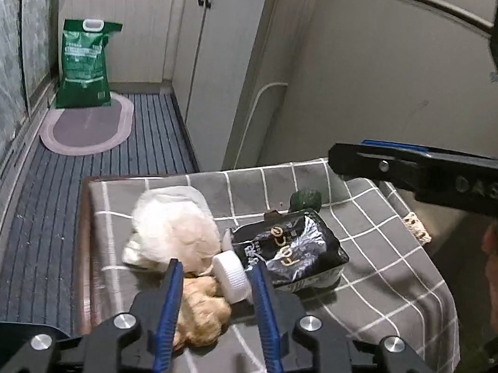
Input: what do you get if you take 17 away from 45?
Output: 45 minus 17 is 28.
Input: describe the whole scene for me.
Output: a table covered in a cloth with pale grid lines holds a crumpled pale bag, a lumpy tan item, something with a white round cap and a shiny black package. behind it, a green bag stands near a rounded mat on a dark striped floor, beside some pale cabinet doors. parts of a black gripper with blue edges stick into the view.
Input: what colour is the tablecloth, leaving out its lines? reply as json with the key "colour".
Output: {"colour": "grey"}
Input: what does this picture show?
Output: a gripper with blue-lined fingers reaching toward a few items on a table with a checked cloth, with a narrow floor and cabinets behind.
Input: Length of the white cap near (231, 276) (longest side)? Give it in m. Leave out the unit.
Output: 0.03
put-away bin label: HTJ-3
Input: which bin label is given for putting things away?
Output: HTJ-3
